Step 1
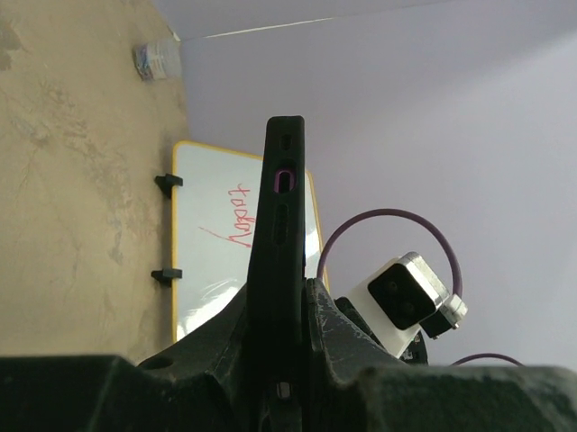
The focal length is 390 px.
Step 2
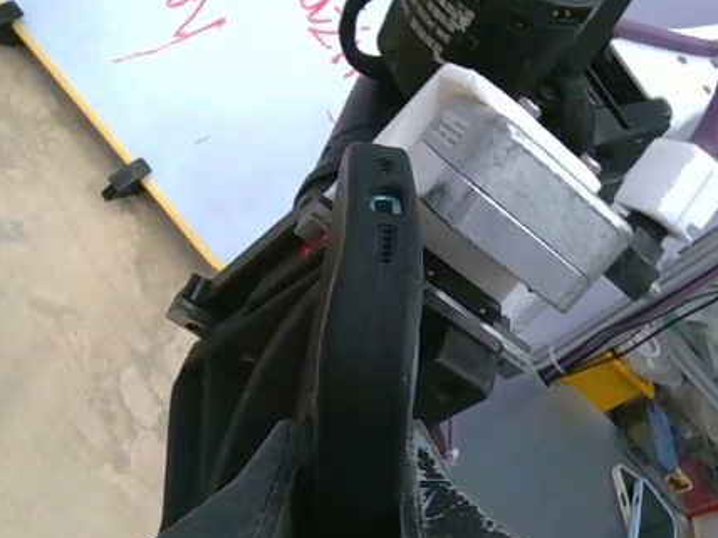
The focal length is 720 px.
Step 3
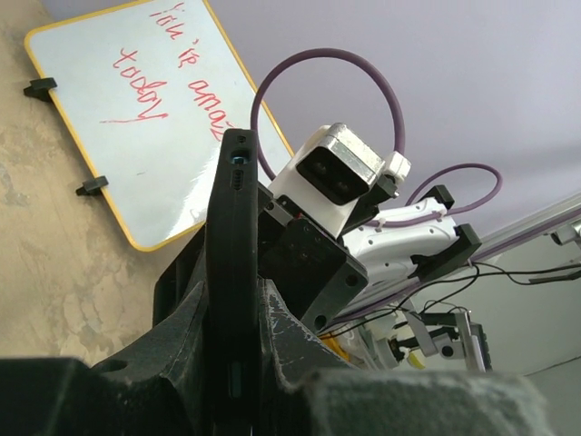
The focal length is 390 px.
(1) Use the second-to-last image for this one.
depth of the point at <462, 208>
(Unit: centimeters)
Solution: About 14.3 centimeters from the camera.
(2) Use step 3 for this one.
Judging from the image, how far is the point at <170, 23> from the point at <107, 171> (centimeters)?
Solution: Estimated: 25.4 centimeters.
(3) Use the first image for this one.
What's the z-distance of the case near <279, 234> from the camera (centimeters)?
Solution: Roughly 9.5 centimeters.
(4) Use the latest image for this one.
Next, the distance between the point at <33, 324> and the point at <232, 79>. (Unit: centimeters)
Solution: Looks like 43.4 centimeters.
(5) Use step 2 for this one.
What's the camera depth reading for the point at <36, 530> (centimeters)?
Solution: About 37.9 centimeters.
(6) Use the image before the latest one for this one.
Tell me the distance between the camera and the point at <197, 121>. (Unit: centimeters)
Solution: Approximately 57.4 centimeters.
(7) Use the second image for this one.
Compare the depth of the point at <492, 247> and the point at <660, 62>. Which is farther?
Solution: I'd go with the point at <660, 62>.
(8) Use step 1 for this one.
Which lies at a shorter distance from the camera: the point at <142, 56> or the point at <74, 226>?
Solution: The point at <74, 226> is closest.
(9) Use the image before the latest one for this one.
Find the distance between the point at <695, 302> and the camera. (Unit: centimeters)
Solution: I'd say 83.8 centimeters.
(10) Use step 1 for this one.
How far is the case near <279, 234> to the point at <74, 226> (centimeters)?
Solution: Somewhere around 35.9 centimeters.
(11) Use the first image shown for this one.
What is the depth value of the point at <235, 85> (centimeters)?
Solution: 87.4 centimeters or so.
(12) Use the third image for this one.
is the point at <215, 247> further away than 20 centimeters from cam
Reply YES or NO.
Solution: NO
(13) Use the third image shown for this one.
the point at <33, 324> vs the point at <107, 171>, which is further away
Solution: Farther: the point at <107, 171>
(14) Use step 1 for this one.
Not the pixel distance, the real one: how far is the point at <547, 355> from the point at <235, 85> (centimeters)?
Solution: Best guess: 88.2 centimeters.
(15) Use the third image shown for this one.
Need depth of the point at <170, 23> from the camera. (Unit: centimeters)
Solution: Its depth is about 58.3 centimeters.
